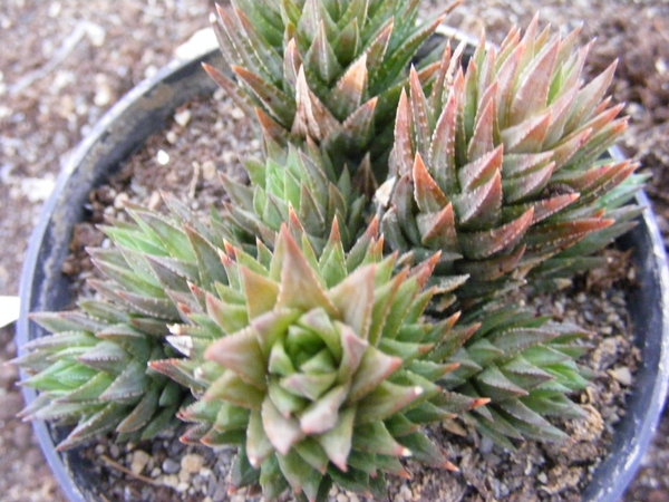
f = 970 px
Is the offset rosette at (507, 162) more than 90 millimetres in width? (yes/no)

no

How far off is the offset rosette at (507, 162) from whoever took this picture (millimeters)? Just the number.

180

